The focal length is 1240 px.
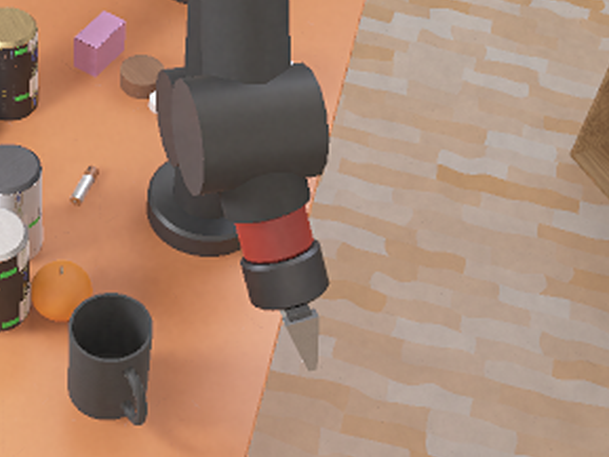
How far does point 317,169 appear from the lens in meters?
1.029

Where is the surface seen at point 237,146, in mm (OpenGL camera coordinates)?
(-54, 65, -983)

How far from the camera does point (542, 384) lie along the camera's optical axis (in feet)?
6.947

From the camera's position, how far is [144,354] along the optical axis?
1136mm

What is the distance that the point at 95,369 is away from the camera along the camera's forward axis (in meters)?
1.124

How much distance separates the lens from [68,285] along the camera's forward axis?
121.6 cm

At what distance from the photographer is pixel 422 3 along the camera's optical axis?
107.18 inches

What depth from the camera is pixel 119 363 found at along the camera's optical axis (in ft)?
3.665

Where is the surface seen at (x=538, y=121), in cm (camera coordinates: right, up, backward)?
(47.8, 22.0, -253.3)

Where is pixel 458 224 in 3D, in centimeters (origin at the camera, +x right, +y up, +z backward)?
(28.7, 0.8, -232.1)

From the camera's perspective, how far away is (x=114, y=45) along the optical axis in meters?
1.485

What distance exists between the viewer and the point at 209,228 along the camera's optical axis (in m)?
1.312
